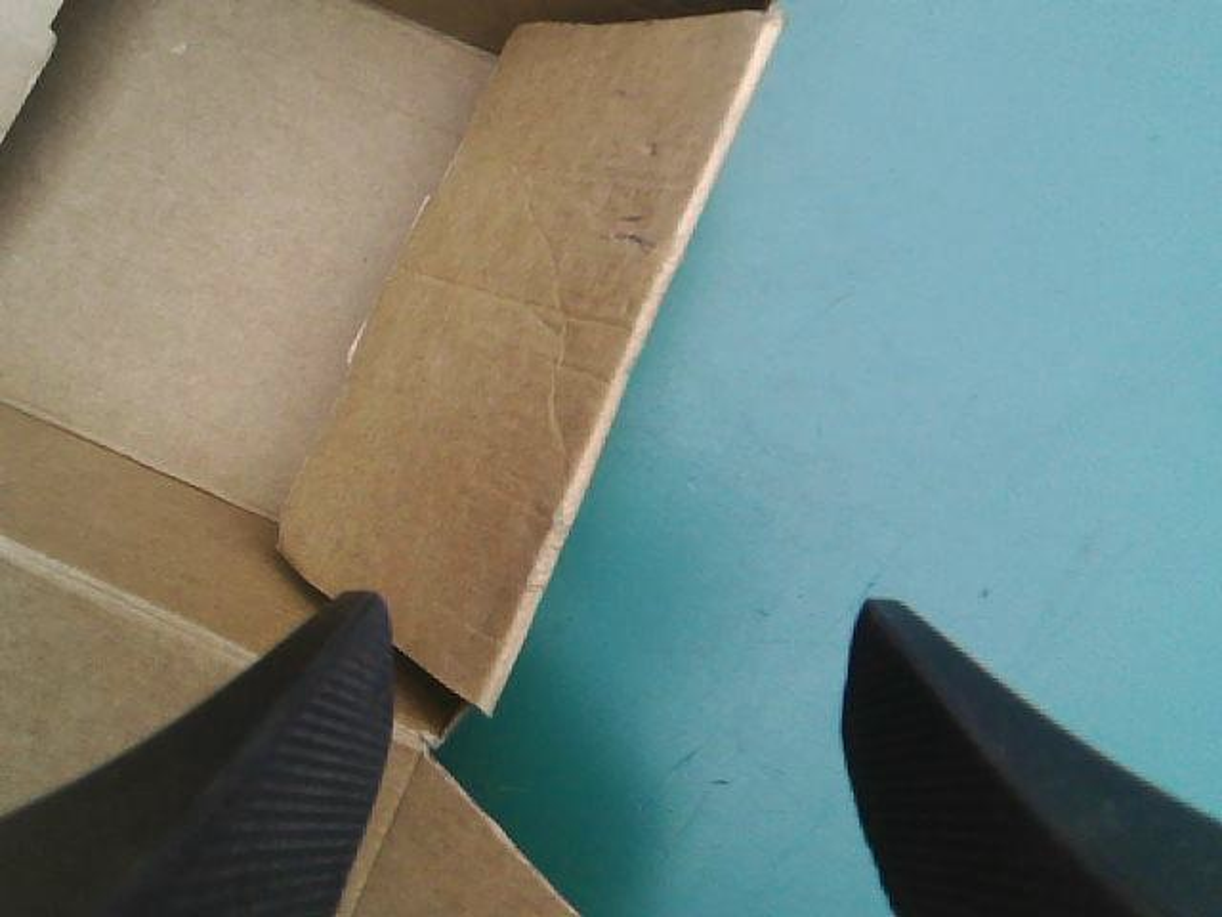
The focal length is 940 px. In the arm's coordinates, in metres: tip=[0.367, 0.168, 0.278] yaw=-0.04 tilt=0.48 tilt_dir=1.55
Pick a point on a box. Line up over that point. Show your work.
Box: pixel (340, 256)
Going straight down, the gripper lands at: (616, 576)
Error right in the picture: about -0.093 m
Error up in the picture: about 0.103 m
Picture right, in the arm's axes = (cos(yaw), sin(yaw)) = (cos(-0.04), sin(-0.04)) = (0.999, -0.040)
Picture up, in the arm's axes = (-sin(yaw), cos(yaw)) = (0.040, 0.999)
Move = error right * picture right + error up * picture up = -0.093 * (0.999, -0.040) + 0.103 * (0.040, 0.999) = (-0.089, 0.107) m
Target = tip + move = (0.367, 0.168) + (-0.089, 0.107) = (0.278, 0.275) m
Distance to move = sqrt((-0.089)^2 + 0.107^2) = 0.139 m
Lined up before moving (within 0.02 m)? 0.139 >= 0.02, so no
